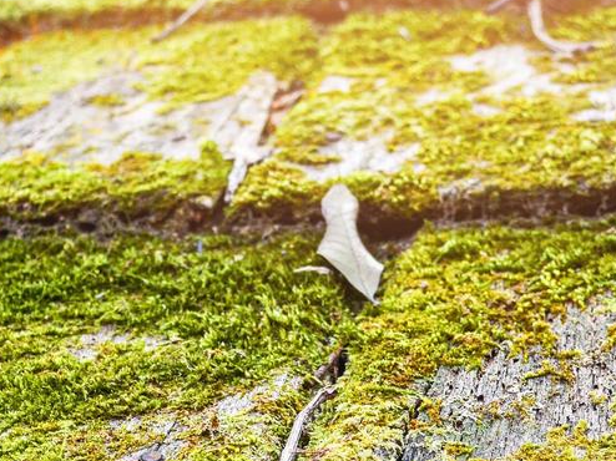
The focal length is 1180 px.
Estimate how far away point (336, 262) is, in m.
0.346
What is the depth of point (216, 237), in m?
0.364
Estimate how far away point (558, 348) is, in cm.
31.4
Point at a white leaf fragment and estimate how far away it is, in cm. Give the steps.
Position in the image: (348, 241)
Opposite edges: (328, 188), (368, 299)
Span in the image = √((368 - 328)² + (299 - 188)²) = 118 px
Actual span ≈ 3.5 cm
Depth = focal length · actual span / span in the image = 1180 · 3.5 / 118 = 35.0 cm
